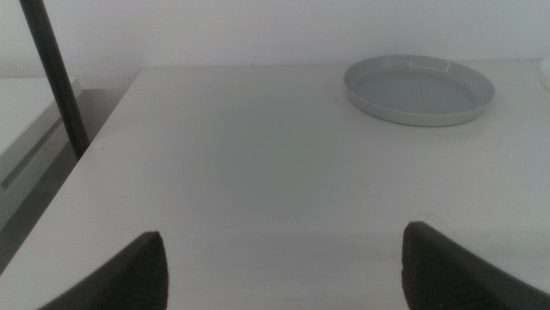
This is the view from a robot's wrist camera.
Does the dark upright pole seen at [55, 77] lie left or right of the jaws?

Left

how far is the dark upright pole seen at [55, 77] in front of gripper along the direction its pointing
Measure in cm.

About 30.0 cm

